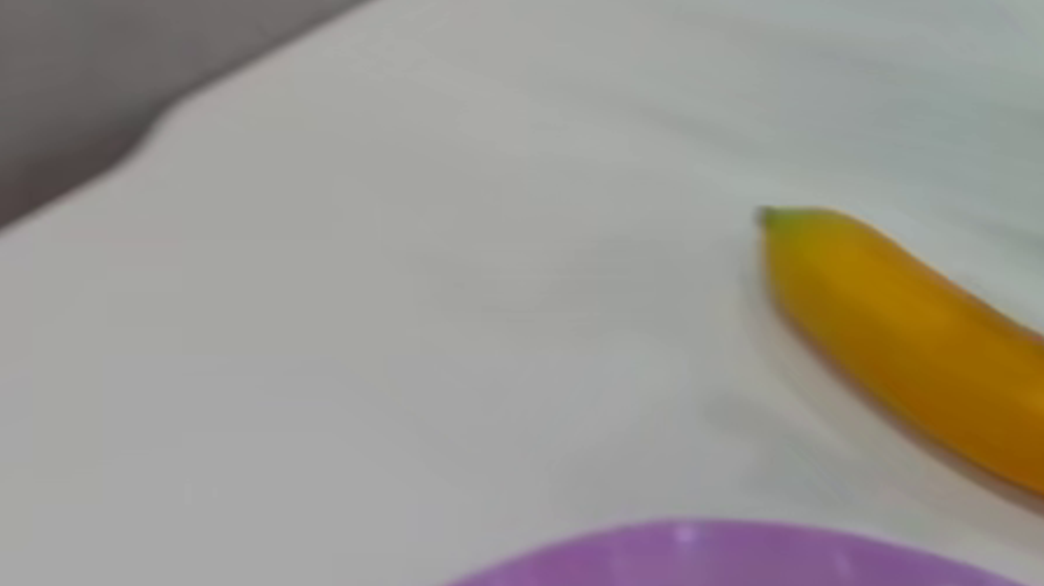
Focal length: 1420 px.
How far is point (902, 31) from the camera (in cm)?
61.0
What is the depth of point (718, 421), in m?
0.428
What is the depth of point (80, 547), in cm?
42.1
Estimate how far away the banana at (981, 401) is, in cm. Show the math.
Physical span: about 4.3 cm
Edges: (957, 454), (1017, 325)
Span in pixels = sqrt((1017 - 957)^2 + (454 - 325)^2) = 142 px
Distance = focal length * physical span / span in pixels = 1420 * 4.3 / 142 = 43.0 cm
